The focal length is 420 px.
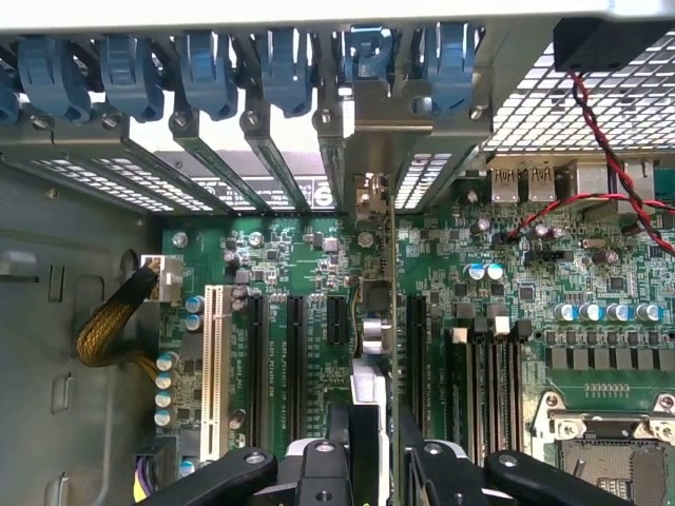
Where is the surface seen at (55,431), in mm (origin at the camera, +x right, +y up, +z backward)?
(-107, -66, -156)

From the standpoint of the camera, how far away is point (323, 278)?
0.220m

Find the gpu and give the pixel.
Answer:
(371, 349)

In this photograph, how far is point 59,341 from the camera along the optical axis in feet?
0.523

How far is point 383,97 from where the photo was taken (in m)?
0.111

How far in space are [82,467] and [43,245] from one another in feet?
0.311

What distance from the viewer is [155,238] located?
229 millimetres

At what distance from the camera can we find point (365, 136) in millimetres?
115

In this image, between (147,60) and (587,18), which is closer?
(587,18)

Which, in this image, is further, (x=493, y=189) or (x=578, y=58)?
(x=493, y=189)

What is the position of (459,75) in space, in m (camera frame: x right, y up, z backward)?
(0.029, 0.044, -0.098)

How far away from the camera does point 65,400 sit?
0.532 feet

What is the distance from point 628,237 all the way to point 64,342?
0.879 feet

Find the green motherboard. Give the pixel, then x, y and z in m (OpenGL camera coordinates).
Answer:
(286, 254), at (-0.027, 0.002, -0.223)

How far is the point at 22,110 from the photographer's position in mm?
116

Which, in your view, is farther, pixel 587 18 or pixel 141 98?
pixel 141 98

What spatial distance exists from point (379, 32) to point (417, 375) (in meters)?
0.162

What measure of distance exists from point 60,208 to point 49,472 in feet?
0.328

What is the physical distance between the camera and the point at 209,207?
0.681 feet
